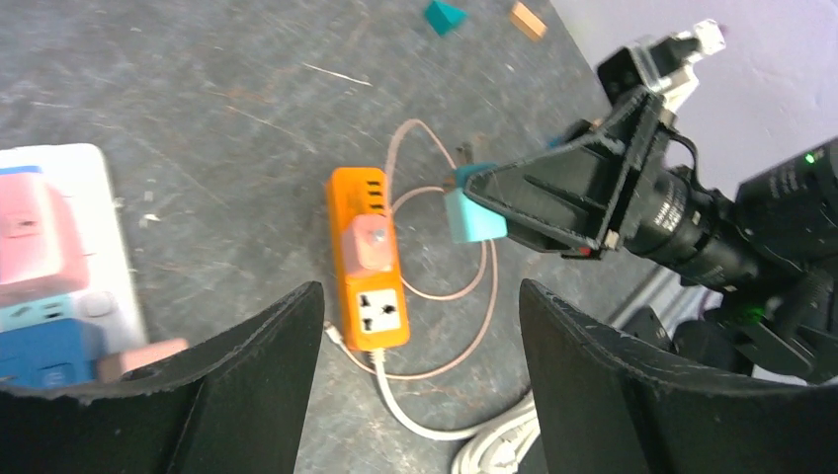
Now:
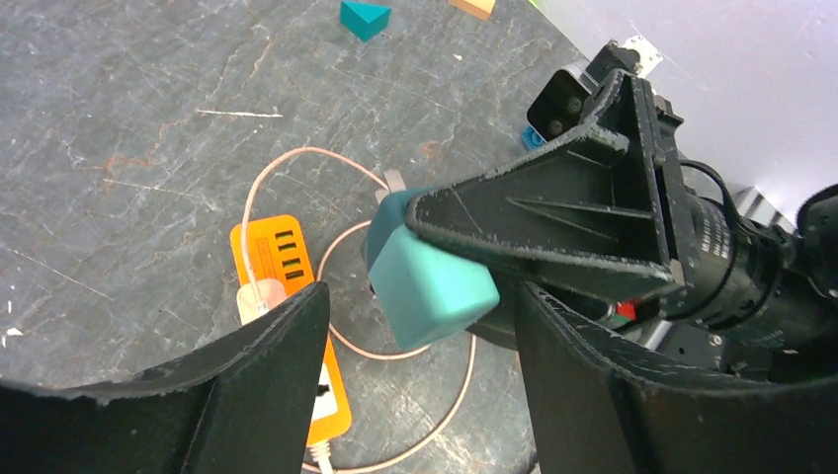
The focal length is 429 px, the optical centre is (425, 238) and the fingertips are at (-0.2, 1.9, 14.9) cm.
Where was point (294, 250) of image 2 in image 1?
[379, 197]
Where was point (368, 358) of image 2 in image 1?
[415, 295]
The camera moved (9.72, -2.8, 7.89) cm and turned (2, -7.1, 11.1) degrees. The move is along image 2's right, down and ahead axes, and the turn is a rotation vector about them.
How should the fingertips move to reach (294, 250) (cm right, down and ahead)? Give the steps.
Match in image 1: (379, 197)
Lens distortion: small
Without the rotation = (379, 197) rotated by (-2, 7.1, -11.1) degrees = (427, 217)
Parallax in x = 427 - 294 = 133 px
Pixels from centre = 427 - 425 = 2 px
Depth = (focal length · move right - pixels from centre · move ahead) / parallax = (429 · 9.72 - 2 · 7.89) / 133 = (4169.88 - 15.78) / 133 = 4154.1 / 133 = 31.2 cm
Right of the camera = (x - centre x) · depth / focal length = (294 - 425) · 31.2 / 429 = -9.5 cm
Down from the camera = (y - centre y) · depth / focal length = (250 - 238) · 31.2 / 429 = 0.9 cm
Offset = (right, down, depth) - fingertips = (-9.5, 0.9, 31.2) - (-0.2, 1.9, 14.9) = (-9.3, -1.0, 16.3) cm
Between the fingers? no
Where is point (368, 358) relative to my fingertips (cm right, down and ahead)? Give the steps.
Match in image 1: (415, 295)
Lens distortion: small
Without the rotation = (415, 295) rotated by (-2, 7.1, -11.1) degrees = (481, 306)
Parallax in x = 481 - 368 = 113 px
Pixels from centre = 481 - 425 = 56 px
Depth = (focal length · move right - pixels from centre · move ahead) / parallax = (429 · 9.72 - 56 · 7.89) / 113 = (4169.88 - 441.84) / 113 = 3728.04 / 113 = 33.0 cm
Right of the camera = (x - centre x) · depth / focal length = (368 - 425) · 33.0 / 429 = -4.4 cm
Down from the camera = (y - centre y) · depth / focal length = (358 - 238) · 33.0 / 429 = 9.2 cm
Offset = (right, down, depth) - fingertips = (-4.4, 9.2, 33.0) - (-0.2, 1.9, 14.9) = (-4.2, 7.3, 18.1) cm
Between the fingers? no
